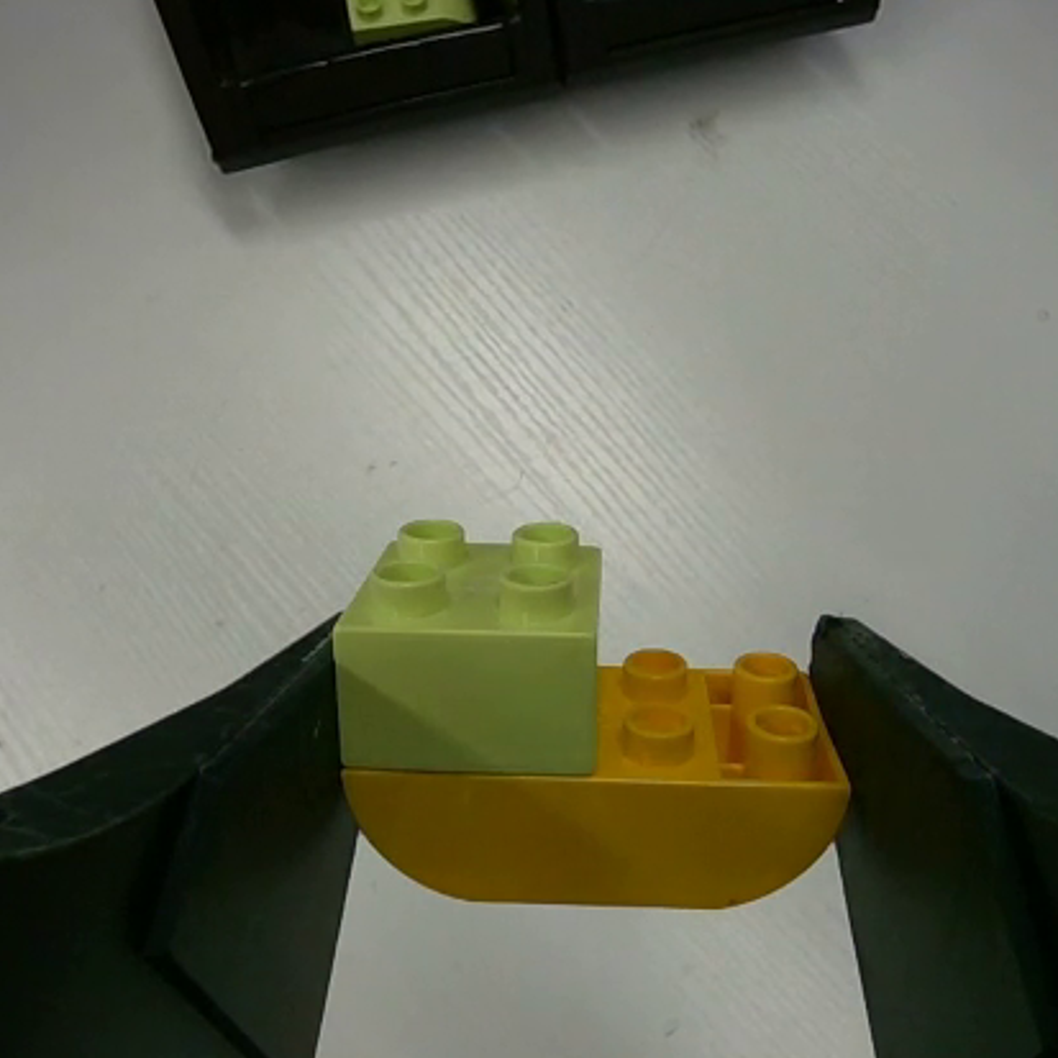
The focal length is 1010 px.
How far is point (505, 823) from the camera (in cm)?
12.6
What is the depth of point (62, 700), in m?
0.306
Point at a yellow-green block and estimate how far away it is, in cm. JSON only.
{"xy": [467, 639], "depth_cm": 12.0}
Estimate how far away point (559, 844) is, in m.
0.127
